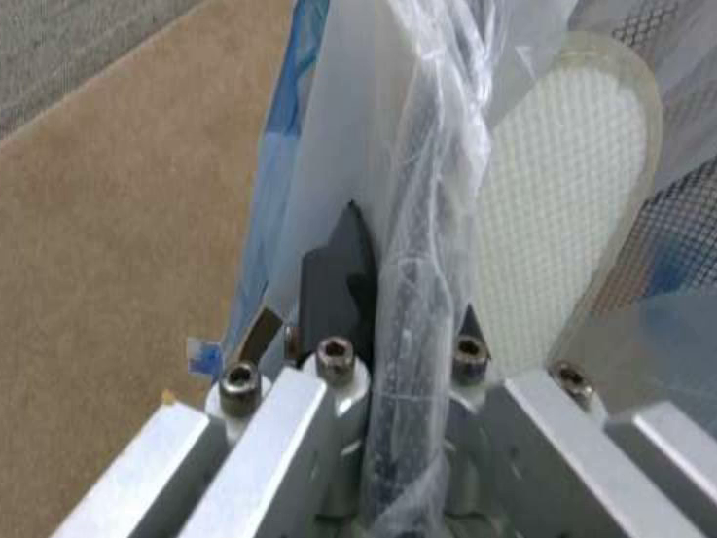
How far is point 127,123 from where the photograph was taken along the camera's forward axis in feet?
1.97

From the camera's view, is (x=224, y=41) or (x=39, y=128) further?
(x=224, y=41)

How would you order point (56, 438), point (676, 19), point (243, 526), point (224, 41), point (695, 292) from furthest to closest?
point (224, 41), point (56, 438), point (695, 292), point (676, 19), point (243, 526)

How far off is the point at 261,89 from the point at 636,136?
0.62m

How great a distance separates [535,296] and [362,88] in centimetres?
10.5

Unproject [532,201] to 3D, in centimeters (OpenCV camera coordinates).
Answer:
(6.1, -1.8, 17.1)

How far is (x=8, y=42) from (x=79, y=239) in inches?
9.71

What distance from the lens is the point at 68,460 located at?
44.0cm

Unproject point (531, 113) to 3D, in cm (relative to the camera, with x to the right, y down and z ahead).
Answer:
(5.7, -3.8, 15.9)

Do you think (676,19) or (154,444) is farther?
(676,19)

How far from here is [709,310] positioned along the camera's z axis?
20.3 cm

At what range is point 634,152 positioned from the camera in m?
0.17

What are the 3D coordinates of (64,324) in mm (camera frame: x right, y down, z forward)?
(-309, 44, 481)

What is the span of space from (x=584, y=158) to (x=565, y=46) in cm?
3.1

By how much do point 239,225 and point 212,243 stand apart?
43mm

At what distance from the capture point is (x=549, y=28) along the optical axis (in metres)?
0.13

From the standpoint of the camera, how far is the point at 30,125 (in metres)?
0.55

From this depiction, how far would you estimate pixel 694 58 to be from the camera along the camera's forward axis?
0.17 m

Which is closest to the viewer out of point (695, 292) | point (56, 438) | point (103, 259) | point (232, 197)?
point (695, 292)

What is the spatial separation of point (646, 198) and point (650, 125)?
31 millimetres

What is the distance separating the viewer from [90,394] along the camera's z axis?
468 mm

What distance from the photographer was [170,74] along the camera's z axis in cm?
65.8

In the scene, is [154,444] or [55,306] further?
[55,306]
